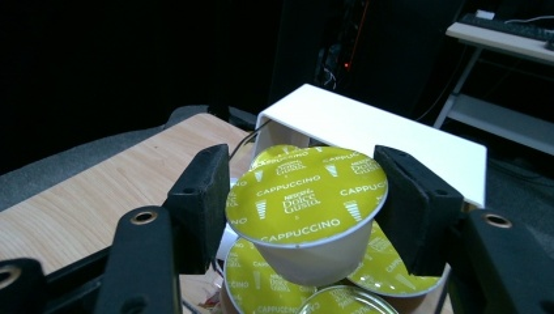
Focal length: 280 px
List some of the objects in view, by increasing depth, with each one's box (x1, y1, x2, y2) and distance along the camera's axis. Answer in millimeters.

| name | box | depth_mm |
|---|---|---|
| white desk | [253, 85, 487, 208] | 198 |
| black keyboard | [459, 13, 554, 42] | 1161 |
| white desk | [434, 24, 554, 154] | 1463 |

